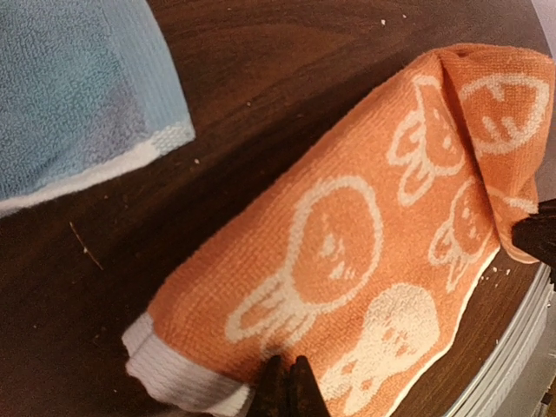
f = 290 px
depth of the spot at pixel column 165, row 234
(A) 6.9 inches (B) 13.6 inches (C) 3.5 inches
(C) 3.5 inches
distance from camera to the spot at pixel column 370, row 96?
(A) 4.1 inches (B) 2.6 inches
(A) 4.1 inches
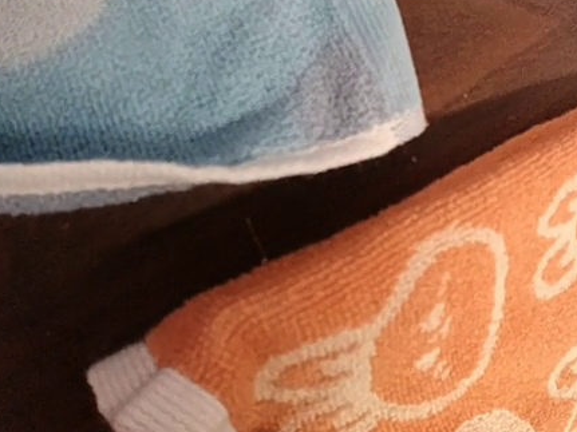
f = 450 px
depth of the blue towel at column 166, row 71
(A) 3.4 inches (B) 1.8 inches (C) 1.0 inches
(A) 3.4 inches
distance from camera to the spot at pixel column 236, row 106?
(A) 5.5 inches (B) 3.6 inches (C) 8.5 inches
(B) 3.6 inches
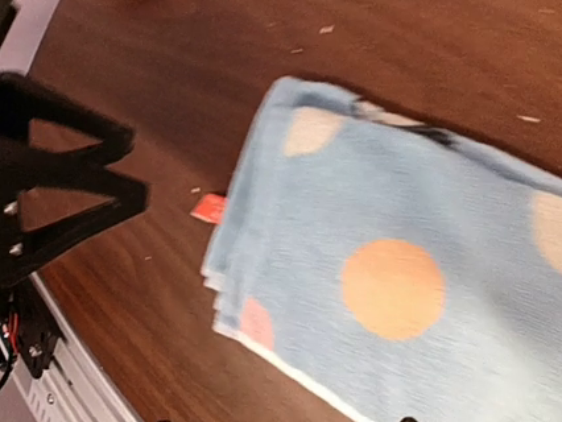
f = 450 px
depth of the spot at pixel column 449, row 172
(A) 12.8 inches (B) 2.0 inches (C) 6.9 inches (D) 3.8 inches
(C) 6.9 inches
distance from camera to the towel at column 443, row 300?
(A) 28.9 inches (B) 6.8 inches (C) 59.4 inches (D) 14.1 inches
(B) 6.8 inches
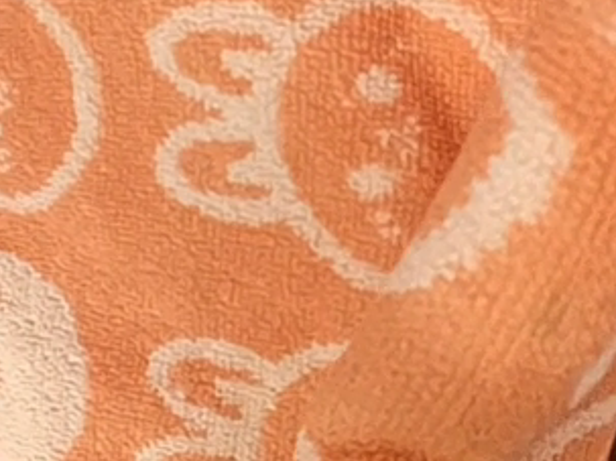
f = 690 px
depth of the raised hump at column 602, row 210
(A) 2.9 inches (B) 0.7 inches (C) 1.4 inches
(A) 2.9 inches
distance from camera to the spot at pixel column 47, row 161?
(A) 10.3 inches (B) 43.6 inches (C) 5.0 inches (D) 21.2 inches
(C) 5.0 inches
